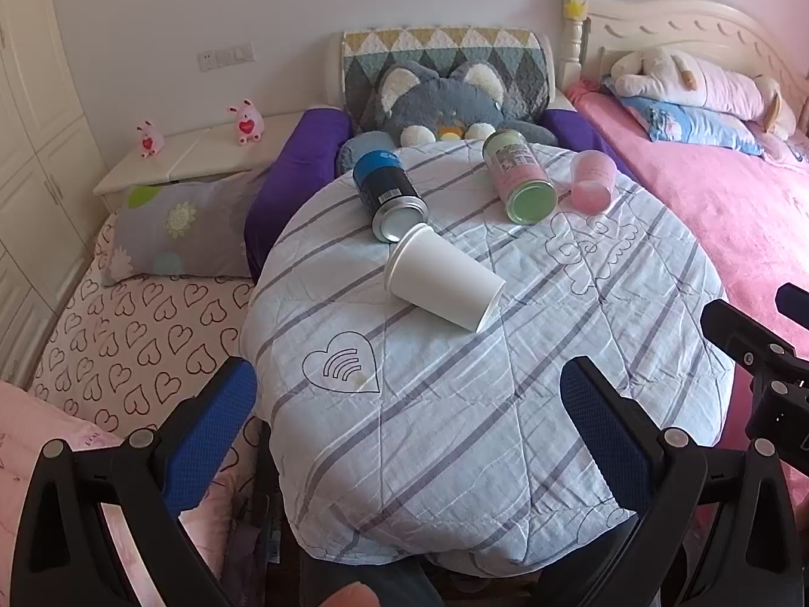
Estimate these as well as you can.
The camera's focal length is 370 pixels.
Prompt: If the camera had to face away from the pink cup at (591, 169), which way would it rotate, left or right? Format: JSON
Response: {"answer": "left"}

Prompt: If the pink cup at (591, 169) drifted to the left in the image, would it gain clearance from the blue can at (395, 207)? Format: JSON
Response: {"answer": "no"}

